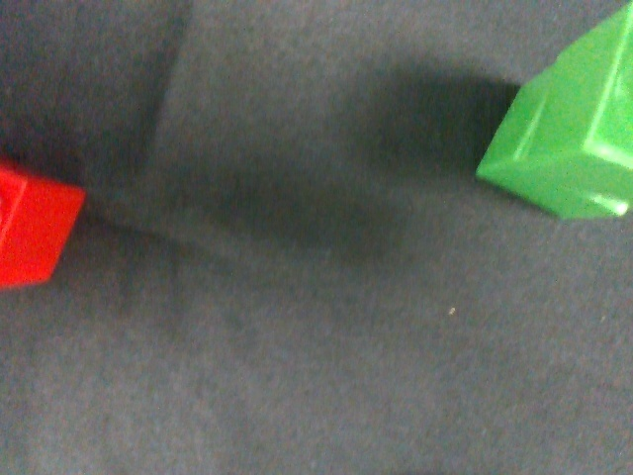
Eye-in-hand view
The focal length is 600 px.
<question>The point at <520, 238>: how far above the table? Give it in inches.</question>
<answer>about 0.0in</answer>
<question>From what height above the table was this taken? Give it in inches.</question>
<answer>about 7.4in</answer>
